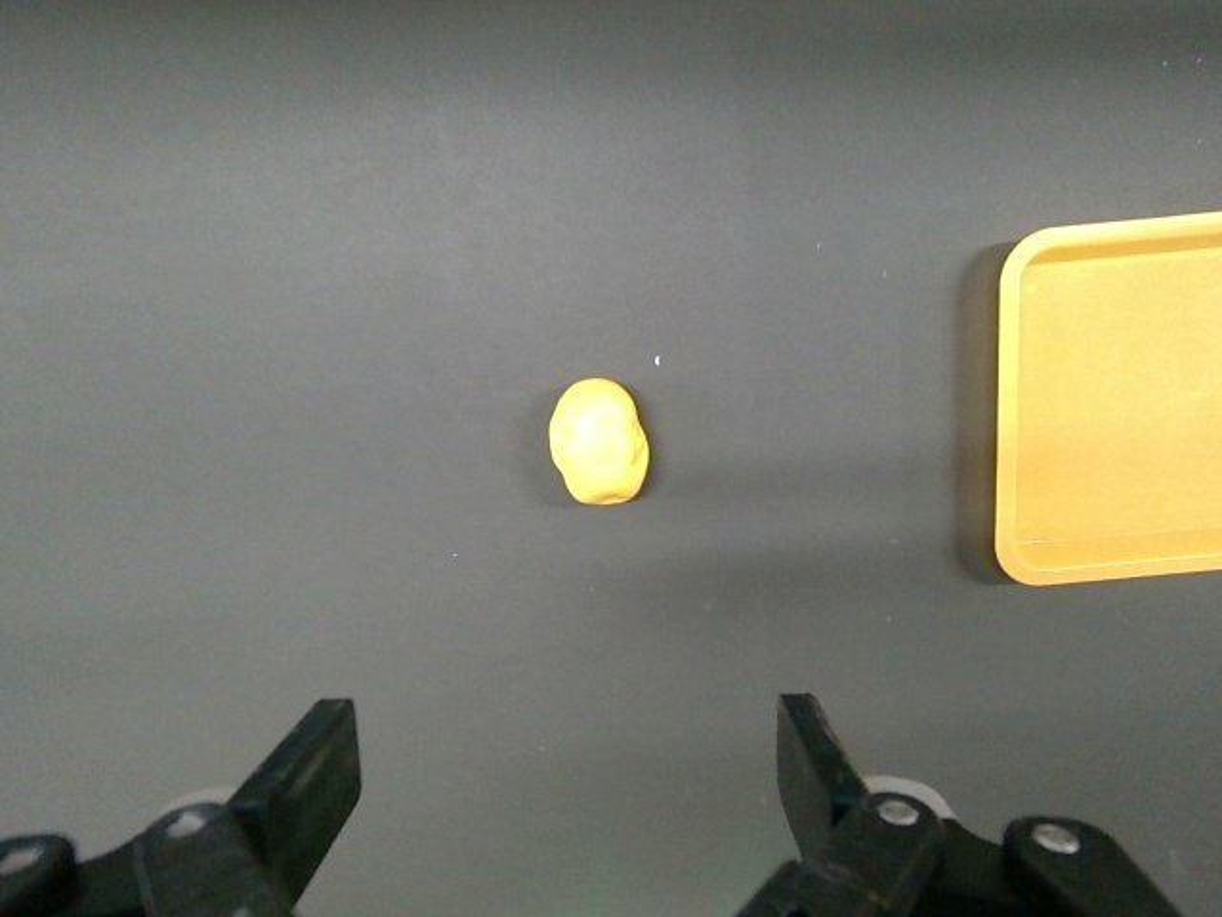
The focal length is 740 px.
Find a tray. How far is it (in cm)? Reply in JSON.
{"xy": [1117, 409], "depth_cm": 55.8}
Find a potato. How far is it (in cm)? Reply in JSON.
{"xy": [602, 440], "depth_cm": 51.5}
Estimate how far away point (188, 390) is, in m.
0.557
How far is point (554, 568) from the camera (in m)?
0.589
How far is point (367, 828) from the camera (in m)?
0.639
